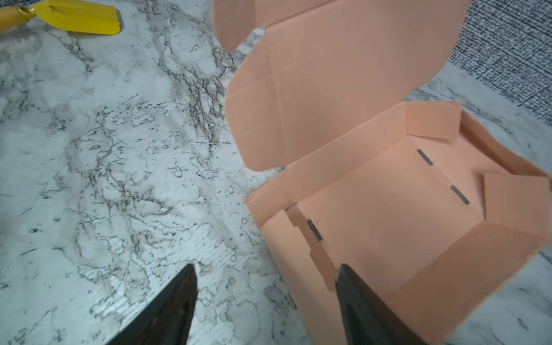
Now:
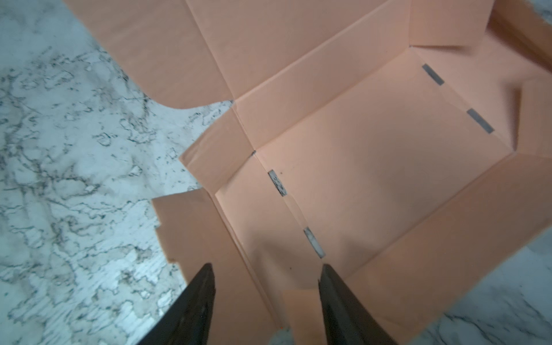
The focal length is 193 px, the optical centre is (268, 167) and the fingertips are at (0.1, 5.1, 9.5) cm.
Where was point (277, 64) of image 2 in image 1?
[317, 143]
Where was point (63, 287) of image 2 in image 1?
[138, 290]
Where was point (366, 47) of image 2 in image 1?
[377, 132]
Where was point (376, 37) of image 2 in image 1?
[385, 127]
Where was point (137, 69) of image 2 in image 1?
[241, 141]
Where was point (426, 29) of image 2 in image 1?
[418, 126]
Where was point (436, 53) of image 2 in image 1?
[426, 141]
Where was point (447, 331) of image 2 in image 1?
out of view
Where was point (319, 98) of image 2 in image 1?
[344, 167]
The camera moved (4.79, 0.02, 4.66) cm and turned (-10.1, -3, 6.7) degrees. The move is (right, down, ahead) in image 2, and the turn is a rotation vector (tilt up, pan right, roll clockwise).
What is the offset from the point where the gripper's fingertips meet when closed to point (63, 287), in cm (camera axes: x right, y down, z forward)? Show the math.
Match in image 1: (138, 290)
Lens distortion: small
With the camera's turn undone = (138, 290) rotated by (10.1, 3, -6.7) degrees = (175, 255)
Shift in x = 175 - 63 = 112 px
Pixels from centre = 175 - 268 = -93 px
Depth = (focal length · move right - pixels from centre · move ahead) / shift = (193 · 4.79 - (-93) · 4.66) / 112 = (924.47 - (-433.38)) / 112 = 1357.85 / 112 = 12.1 cm
Right of the camera ≈ -12.8 cm
Down from the camera ≈ 7.1 cm
From the fingertips = (right, down, depth) - fingertips = (-12.8, 7.1, 12.1) - (0.1, 5.1, 9.5) = (-12.9, 2.0, 2.6) cm
Is that point where the fingertips would close? no
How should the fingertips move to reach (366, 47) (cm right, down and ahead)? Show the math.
Match in image 1: (377, 132)
Lens distortion: small, but non-square pixels can throw off triangulation
Estimated depth ≈ 14.1 cm
Right of the camera ≈ 7.1 cm
Down from the camera ≈ -8.2 cm
From the fingertips = (right, down, depth) - fingertips = (7.1, -8.2, 14.1) - (0.1, 5.1, 9.5) = (7.0, -13.3, 4.6) cm
Is that point where the fingertips would close? no
